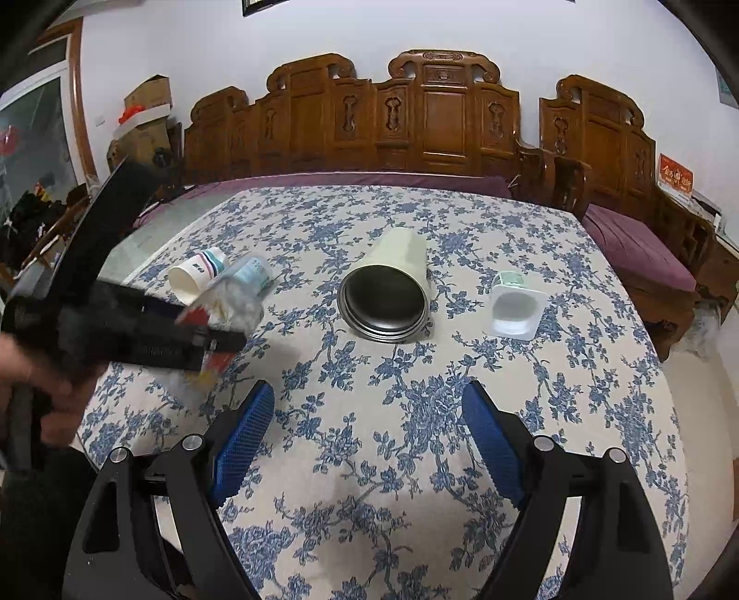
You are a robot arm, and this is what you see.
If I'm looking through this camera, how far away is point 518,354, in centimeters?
The depth is 27.3 cm.
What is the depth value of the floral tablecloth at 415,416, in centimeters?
Somewhere near 23.4 cm.
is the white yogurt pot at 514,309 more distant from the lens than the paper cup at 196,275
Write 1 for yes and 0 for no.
0
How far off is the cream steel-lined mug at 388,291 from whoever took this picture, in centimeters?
Roughly 30.1 cm from the viewpoint.
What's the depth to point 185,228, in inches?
Close to 24.6 in.
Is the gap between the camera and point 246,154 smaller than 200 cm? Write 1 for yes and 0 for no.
1
